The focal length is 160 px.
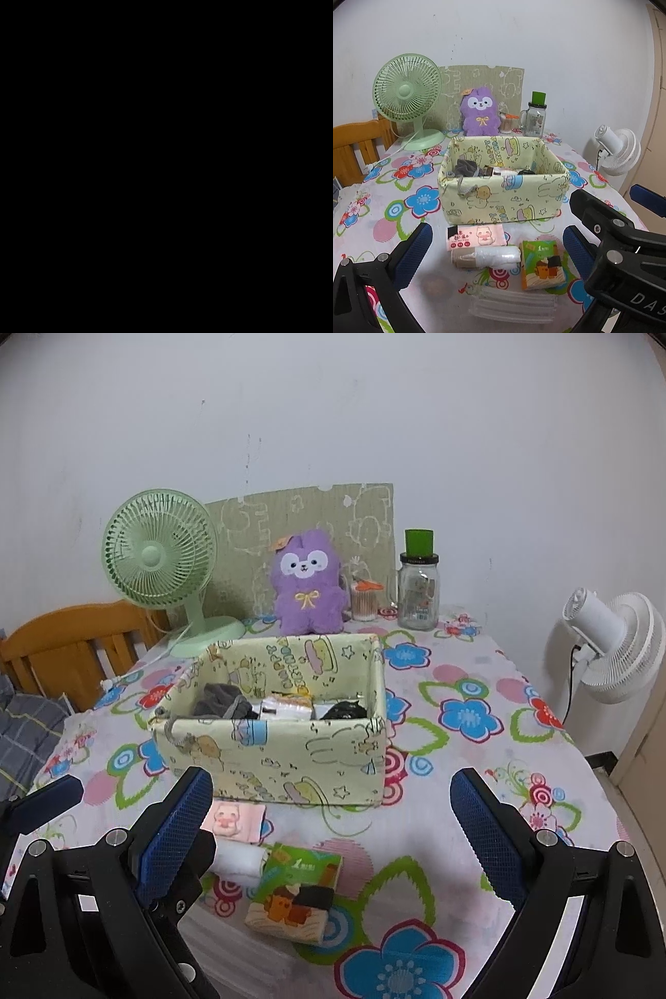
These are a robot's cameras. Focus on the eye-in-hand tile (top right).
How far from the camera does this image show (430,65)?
13.71 inches

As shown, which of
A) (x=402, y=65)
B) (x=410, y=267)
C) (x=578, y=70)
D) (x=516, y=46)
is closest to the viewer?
(x=410, y=267)

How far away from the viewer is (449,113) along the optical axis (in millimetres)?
622

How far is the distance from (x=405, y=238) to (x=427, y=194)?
114mm

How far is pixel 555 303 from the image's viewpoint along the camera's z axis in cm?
12.9

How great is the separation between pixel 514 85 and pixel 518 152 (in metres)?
0.413

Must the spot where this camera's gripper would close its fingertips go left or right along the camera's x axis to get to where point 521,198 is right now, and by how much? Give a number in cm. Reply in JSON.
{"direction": "right", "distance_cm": 3.5}

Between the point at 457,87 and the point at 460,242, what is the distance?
578 millimetres

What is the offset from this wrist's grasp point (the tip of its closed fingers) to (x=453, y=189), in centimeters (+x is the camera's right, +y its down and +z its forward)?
(-5.7, -1.5, 6.9)

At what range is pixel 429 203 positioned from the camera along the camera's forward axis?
0.284 metres

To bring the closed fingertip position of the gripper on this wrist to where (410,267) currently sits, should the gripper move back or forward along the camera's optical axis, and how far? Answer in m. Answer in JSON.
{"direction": "back", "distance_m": 0.063}

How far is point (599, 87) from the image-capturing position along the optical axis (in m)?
0.665

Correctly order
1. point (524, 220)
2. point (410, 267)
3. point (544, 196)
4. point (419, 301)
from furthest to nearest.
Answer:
point (524, 220) > point (544, 196) > point (419, 301) > point (410, 267)

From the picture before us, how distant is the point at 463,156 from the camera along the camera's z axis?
339 millimetres

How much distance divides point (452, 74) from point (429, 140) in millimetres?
288

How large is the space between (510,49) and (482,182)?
609 millimetres

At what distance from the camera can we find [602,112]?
2.464ft

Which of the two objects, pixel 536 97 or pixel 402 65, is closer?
pixel 402 65

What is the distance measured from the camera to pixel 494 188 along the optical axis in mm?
206

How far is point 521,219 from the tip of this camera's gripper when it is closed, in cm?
14.1

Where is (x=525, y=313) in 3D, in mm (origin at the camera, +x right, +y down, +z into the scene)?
(34, 176, 126)

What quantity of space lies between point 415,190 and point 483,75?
1.670ft

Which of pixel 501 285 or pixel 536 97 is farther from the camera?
pixel 536 97

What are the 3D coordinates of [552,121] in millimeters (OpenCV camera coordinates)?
(263, -226, 735)

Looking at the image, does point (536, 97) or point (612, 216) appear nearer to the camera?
point (612, 216)

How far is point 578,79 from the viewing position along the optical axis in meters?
0.632

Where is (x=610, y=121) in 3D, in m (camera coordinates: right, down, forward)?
(0.698, -0.302, 0.788)
